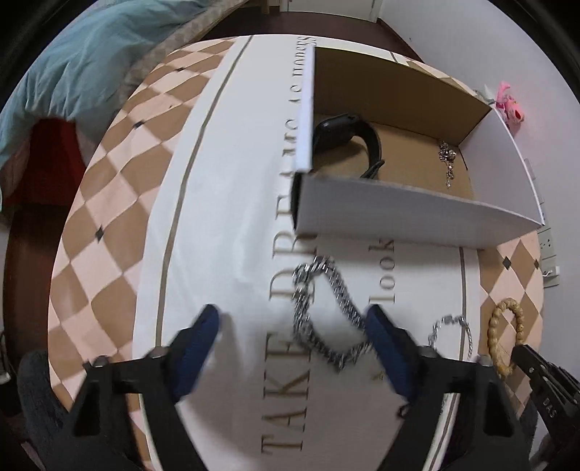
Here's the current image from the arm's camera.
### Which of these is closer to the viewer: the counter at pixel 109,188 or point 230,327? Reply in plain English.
Point 230,327 is the nearer one.

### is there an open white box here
Yes

